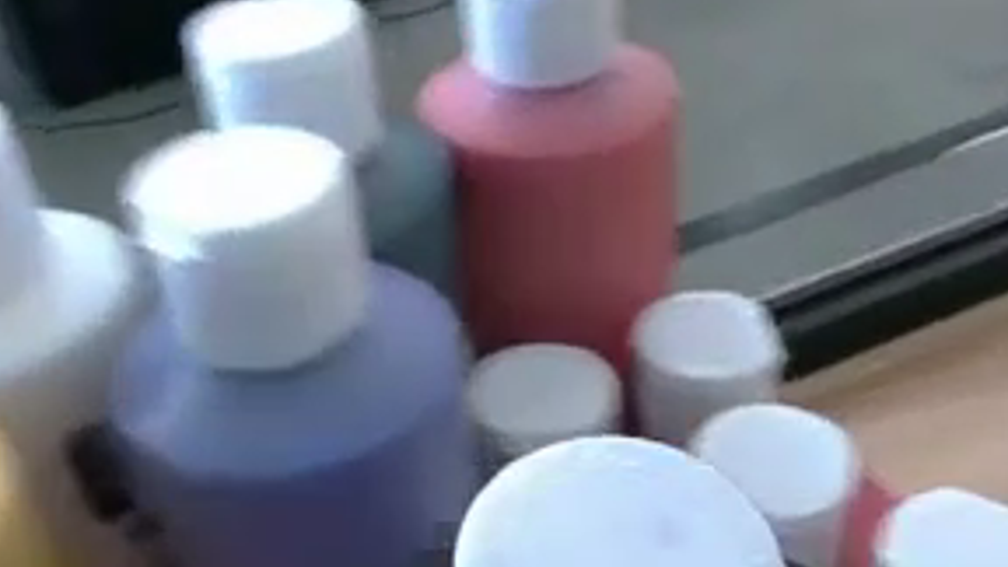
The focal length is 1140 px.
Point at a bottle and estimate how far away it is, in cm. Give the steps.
Location: (547, 110)
Endpoints: (453, 143), (677, 143)
Apparent size = 677 − 453 = 224 px
Actual size ≈ 4.3 cm
Distance from the camera = focal length × actual size / apparent size = 1140 × 4.3 / 224 = 21.9 cm
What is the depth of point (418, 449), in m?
0.155
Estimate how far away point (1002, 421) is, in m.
0.333
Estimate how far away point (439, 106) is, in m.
0.212
